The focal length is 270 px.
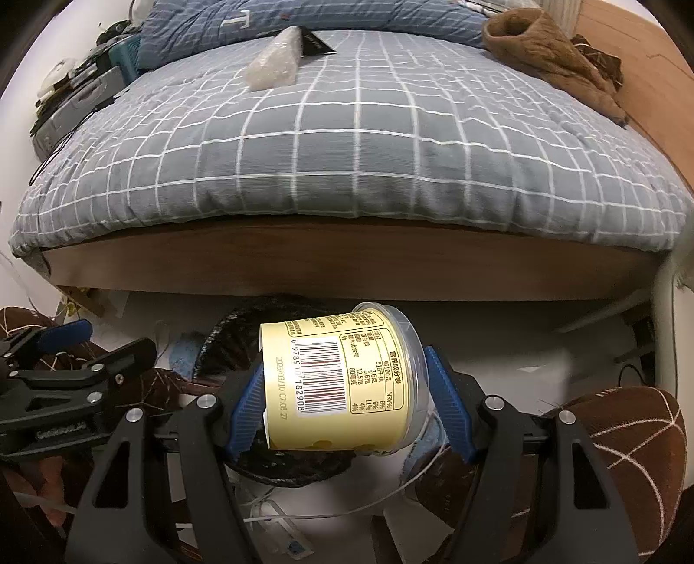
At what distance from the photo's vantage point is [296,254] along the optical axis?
1.011 feet

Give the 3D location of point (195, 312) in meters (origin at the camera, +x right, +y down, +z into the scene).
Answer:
(-0.447, 0.084, 0.660)

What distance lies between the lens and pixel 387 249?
29.6cm

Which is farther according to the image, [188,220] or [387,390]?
[188,220]

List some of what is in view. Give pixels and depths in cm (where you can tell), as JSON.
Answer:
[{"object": "yellow tub", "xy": [343, 378], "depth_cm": 9.7}, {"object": "clear bag", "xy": [276, 65]}]

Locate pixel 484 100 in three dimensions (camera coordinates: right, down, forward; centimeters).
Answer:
(16.2, -22.5, 24.4)

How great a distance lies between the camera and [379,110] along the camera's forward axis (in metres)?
0.20

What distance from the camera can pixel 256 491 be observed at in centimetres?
44.7

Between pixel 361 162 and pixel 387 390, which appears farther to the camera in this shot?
pixel 361 162

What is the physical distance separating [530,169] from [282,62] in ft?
0.98

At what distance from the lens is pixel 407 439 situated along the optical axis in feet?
0.33

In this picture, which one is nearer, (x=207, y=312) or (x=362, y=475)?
(x=362, y=475)

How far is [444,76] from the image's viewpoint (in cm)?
28.6

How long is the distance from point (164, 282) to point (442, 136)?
464 mm

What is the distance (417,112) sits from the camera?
20.0cm

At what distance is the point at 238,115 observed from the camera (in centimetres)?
20.3

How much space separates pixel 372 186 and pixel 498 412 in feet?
0.60

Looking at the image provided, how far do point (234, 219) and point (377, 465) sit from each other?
557mm
